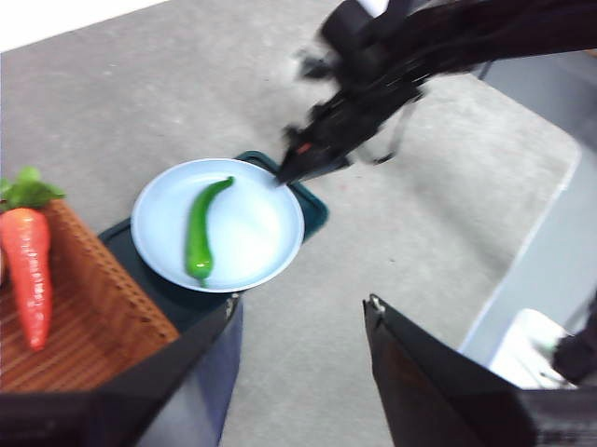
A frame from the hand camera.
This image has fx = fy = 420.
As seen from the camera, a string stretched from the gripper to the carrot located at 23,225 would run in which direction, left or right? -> left
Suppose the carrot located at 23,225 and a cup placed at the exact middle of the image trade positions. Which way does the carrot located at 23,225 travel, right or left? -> right
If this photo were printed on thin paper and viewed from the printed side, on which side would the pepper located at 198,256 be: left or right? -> left
